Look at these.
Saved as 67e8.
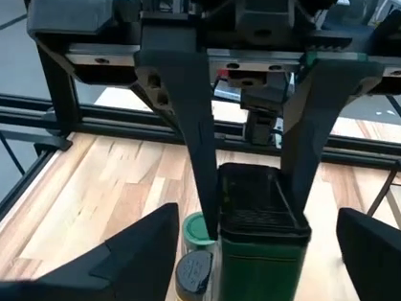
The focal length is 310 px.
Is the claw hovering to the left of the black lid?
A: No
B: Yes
A: No
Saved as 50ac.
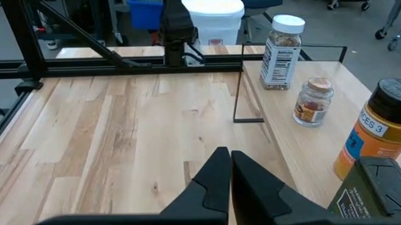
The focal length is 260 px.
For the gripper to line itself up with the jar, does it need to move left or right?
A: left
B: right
B: right
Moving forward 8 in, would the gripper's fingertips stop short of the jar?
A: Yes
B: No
A: Yes
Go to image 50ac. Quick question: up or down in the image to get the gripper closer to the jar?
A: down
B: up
B: up
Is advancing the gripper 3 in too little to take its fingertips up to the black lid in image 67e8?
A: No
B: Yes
B: Yes
